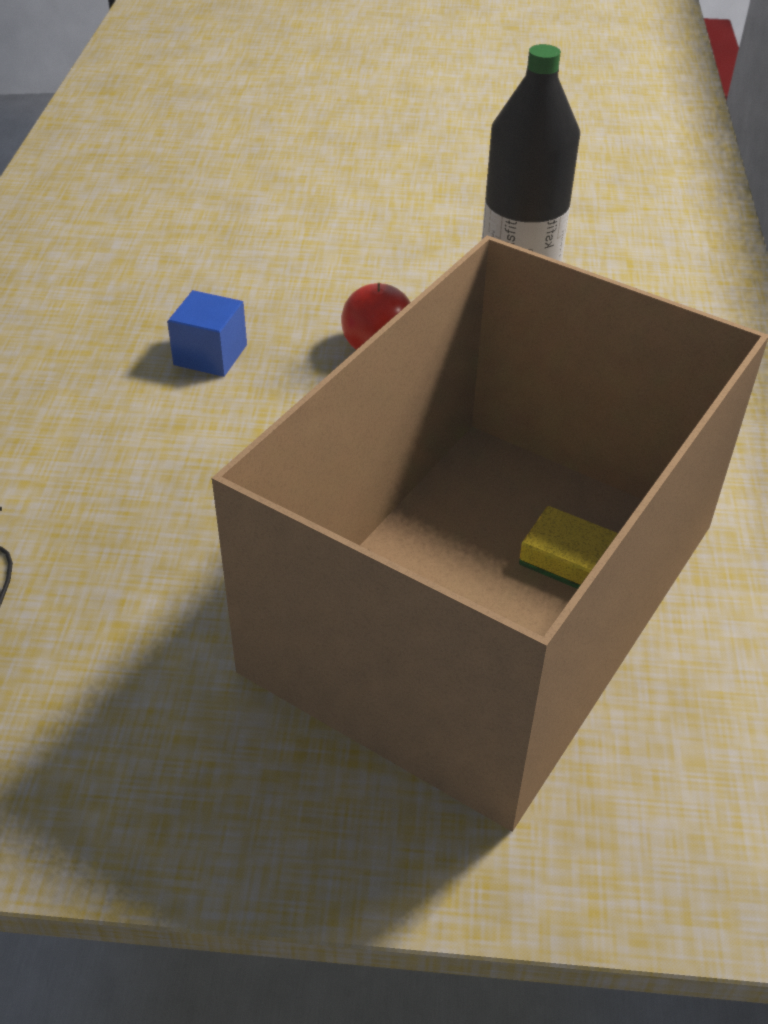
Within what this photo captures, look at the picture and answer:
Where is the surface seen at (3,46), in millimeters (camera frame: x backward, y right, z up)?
(-3343, -1112, 1360)

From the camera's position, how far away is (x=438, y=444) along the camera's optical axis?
1105 mm

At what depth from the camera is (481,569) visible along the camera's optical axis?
3.359 ft

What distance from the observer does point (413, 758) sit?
862 millimetres

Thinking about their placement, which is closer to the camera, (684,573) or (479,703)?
(479,703)

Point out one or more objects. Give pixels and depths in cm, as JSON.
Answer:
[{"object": "block", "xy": [207, 333], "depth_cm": 118.2}, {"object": "bottle", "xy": [533, 160], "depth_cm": 110.6}]

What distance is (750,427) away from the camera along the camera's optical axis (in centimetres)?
117.2

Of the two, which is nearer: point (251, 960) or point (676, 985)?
point (676, 985)

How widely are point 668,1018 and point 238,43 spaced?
1.576 m

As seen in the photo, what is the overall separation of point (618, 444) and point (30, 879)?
2.048ft

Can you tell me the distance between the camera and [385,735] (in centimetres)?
86.5

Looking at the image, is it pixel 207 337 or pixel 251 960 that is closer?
pixel 207 337

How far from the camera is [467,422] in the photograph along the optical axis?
1147 millimetres

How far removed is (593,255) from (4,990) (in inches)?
48.84

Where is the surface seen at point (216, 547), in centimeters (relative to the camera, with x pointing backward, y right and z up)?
(-104.2, -15.3, -3.2)

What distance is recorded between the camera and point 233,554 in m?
0.832

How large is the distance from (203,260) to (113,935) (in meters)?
0.831

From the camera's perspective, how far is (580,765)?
2.903 ft
